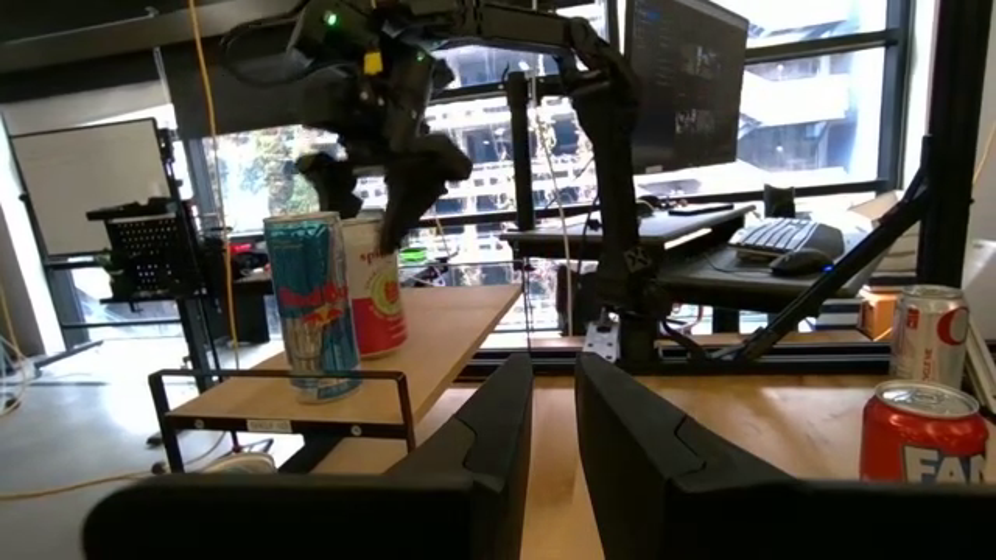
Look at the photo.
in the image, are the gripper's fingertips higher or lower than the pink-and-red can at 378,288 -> lower
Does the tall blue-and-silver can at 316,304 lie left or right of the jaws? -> left
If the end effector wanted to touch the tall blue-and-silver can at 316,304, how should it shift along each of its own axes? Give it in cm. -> 14.1 centimeters to the left; 7.7 centimeters down; 22.9 centimeters forward
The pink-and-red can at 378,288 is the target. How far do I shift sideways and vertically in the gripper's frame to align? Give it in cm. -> 11.8 centimeters to the left; 9.6 centimeters down
